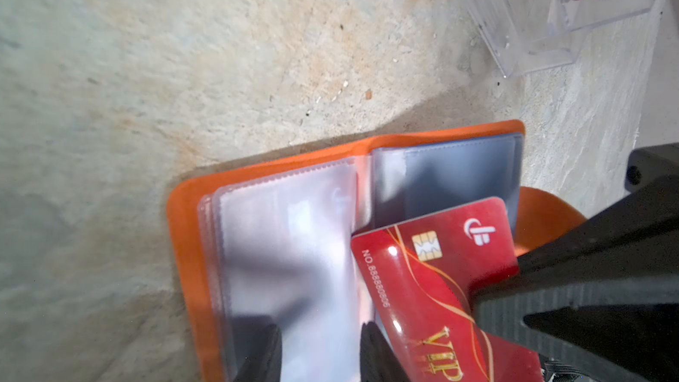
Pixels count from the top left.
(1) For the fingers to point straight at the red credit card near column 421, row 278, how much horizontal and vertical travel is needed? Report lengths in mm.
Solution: right: 39 / up: 6
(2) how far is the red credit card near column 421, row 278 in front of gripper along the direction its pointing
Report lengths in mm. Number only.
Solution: 18
